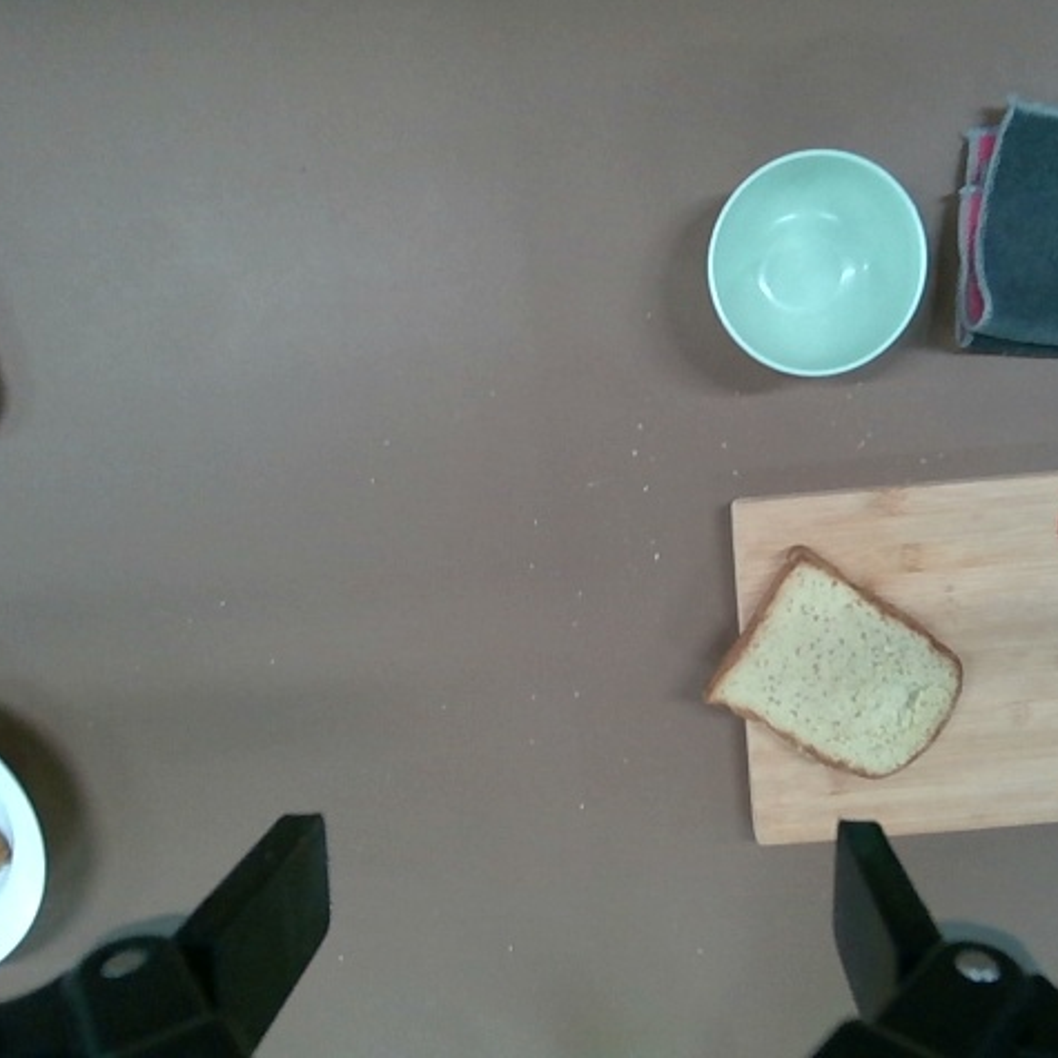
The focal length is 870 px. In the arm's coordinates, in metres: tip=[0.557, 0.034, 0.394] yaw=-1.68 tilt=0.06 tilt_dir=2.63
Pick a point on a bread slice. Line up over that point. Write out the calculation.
Bread slice: pixel (843, 673)
Where the gripper would land: (638, 513)
Error right in the image ≈ 0.127 m
Error up in the image ≈ -0.098 m
Image right, in the arm's axes = (cos(yaw), sin(yaw)) = (cos(-1.68), sin(-1.68)) = (-0.109, -0.994)
Image up, in the arm's axes = (-sin(yaw), cos(yaw)) = (0.994, -0.109)
Move = error right * image right + error up * image up = 0.127 * (-0.109, -0.994) + (-0.098) * (0.994, -0.109) = (-0.111, -0.116) m
Target = tip + move = (0.557, 0.034) + (-0.111, -0.116) = (0.446, -0.082) m
Length of the move = sqrt((-0.111)^2 + (-0.116)^2) = 0.161 m
Lined up already (within 0.02 m)? 0.161 >= 0.02, so no
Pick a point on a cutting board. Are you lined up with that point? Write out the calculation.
Cutting board: pixel (965, 555)
Where the gripper would land: (638, 513)
Error right in the image ≈ 0.206 m
Error up in the image ≈ -0.027 m
Image right, in the arm's axes = (cos(yaw), sin(yaw)) = (cos(-1.68), sin(-1.68)) = (-0.109, -0.994)
Image up, in the arm's axes = (-sin(yaw), cos(yaw)) = (0.994, -0.109)
Move = error right * image right + error up * image up = 0.206 * (-0.109, -0.994) + (-0.027) * (0.994, -0.109) = (-0.049, -0.202) m
Target = tip + move = (0.557, 0.034) + (-0.049, -0.202) = (0.508, -0.168) m
Length of the move = sqrt((-0.049)^2 + (-0.202)^2) = 0.208 m
Lined up (within 0.02 m)? 0.208 >= 0.02, so no
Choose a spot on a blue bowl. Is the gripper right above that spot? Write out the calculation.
Blue bowl: pixel (816, 261)
Where the gripper would land: (638, 513)
Error right in the image ≈ 0.107 m
Error up in the image ≈ 0.153 m
Image right, in the arm's axes = (cos(yaw), sin(yaw)) = (cos(-1.68), sin(-1.68)) = (-0.109, -0.994)
Image up, in the arm's axes = (-sin(yaw), cos(yaw)) = (0.994, -0.109)
Move = error right * image right + error up * image up = 0.107 * (-0.109, -0.994) + 0.153 * (0.994, -0.109) = (0.140, -0.123) m
Target = tip + move = (0.557, 0.034) + (0.140, -0.123) = (0.697, -0.089) m
Length of the move = sqrt(0.140^2 + (-0.123)^2) = 0.186 m
Lined up (within 0.02 m)? 0.186 >= 0.02, so no
